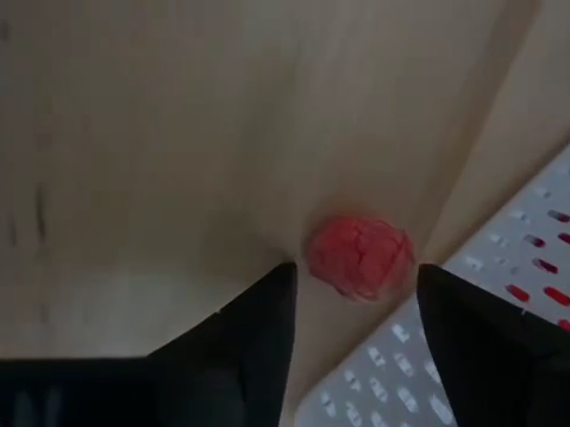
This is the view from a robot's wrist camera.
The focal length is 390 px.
What's the straight distance from pixel (294, 233) over to the small bumpy red berry at (359, 256)? Answer in a sentence. Pixel (294, 233) and the small bumpy red berry at (359, 256) sit about 0.019 m from each other.
Can you tell if the small bumpy red berry at (359, 256) is more than 0.15 m away from the camera? (Y/N) N
So how far away from us is pixel (559, 374) in this picture? Answer in a sentence. The camera is separated from pixel (559, 374) by 0.049 m.
camera to pixel (383, 287) distance pls
Answer in a sentence. Pixel (383, 287) has a depth from the camera of 0.103 m.
Checking: how far is pixel (294, 233) from my camera right now? Answer in a sentence. From where the picture was taken, pixel (294, 233) is about 0.107 m away.
